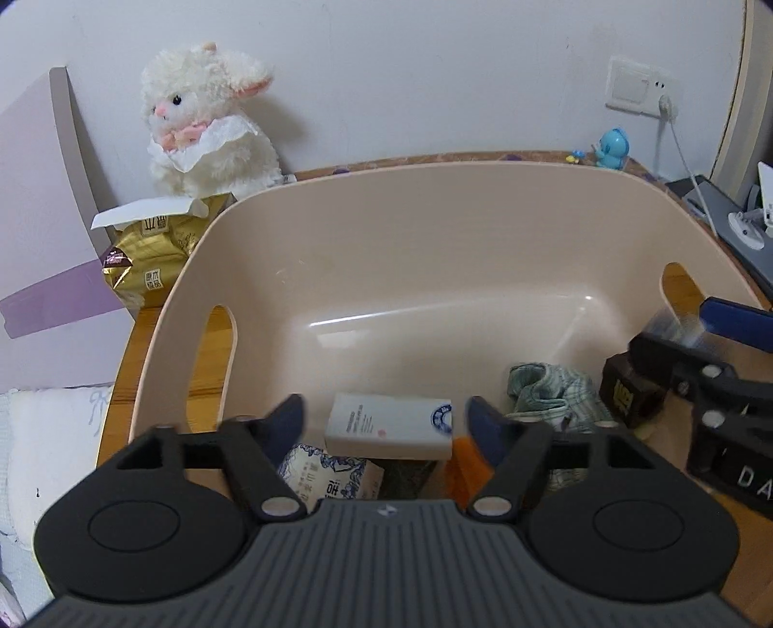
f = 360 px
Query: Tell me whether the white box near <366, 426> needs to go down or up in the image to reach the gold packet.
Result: up
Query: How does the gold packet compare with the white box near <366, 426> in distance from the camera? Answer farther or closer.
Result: farther
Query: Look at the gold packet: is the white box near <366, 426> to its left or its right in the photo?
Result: right
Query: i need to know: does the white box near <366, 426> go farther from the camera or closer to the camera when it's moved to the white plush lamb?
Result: farther
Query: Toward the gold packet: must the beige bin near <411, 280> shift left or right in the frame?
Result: left
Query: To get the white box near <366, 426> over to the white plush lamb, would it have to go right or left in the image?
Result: left
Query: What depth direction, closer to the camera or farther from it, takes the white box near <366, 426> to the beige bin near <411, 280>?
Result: farther
